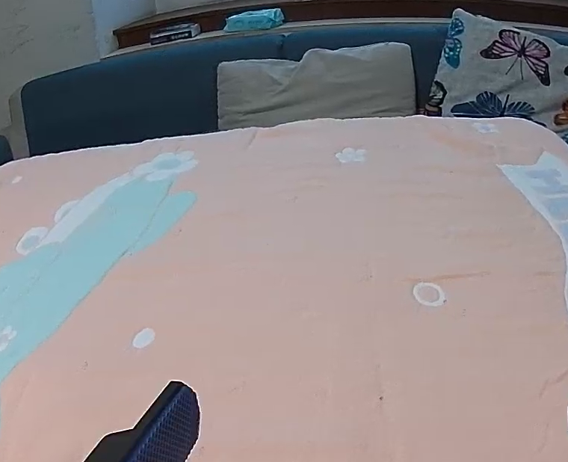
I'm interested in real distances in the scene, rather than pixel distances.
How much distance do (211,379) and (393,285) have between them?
0.526 feet

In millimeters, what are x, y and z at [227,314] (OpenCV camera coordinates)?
(-46, 65, 363)

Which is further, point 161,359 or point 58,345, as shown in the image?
point 58,345

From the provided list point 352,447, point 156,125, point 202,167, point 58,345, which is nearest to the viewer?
point 352,447

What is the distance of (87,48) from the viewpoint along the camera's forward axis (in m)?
1.577

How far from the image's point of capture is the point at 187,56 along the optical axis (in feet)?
4.595

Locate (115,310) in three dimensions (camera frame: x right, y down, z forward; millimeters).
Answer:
(-153, 68, 389)

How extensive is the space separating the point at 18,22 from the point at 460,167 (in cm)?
185.1

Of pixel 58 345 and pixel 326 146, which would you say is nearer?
pixel 58 345

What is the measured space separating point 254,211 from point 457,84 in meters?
0.936

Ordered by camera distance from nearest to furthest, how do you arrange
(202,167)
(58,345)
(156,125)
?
(58,345) → (202,167) → (156,125)

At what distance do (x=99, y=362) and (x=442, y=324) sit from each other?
0.878 feet

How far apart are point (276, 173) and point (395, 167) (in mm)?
145

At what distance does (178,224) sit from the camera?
19.55 inches

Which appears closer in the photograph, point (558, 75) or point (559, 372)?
point (559, 372)

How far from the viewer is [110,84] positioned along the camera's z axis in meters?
1.466

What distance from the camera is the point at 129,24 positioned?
1744 mm

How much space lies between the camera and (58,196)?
62.5 centimetres

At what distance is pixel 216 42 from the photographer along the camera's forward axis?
1.395 metres

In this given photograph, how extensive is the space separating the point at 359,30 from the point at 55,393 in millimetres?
1303

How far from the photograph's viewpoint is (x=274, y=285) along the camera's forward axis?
38.3 cm

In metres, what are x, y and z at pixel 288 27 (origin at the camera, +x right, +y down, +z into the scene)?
(-0.011, -0.678, 1.438)

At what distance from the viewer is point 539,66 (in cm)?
109.9
